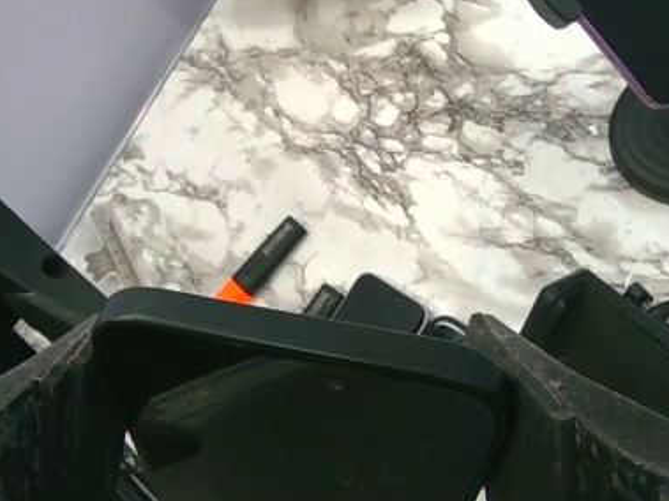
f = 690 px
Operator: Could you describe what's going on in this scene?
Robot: A wrist camera looks down at a white and grey marble-patterned surface, with a black container-like object at the bottom between the gripper's jaws. A black and orange marker and several small dark objects lie just beyond it. A pale grey panel fills the upper left corner, and a round black base sits at the right edge.
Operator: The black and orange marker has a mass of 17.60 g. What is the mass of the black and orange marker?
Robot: The marker has a mass of 17.60 g.
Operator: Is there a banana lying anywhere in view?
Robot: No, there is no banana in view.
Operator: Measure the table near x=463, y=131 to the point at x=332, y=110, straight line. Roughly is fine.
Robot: 13 cm
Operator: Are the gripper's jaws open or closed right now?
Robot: The jaws are open, set well apart at the lower left and lower right.
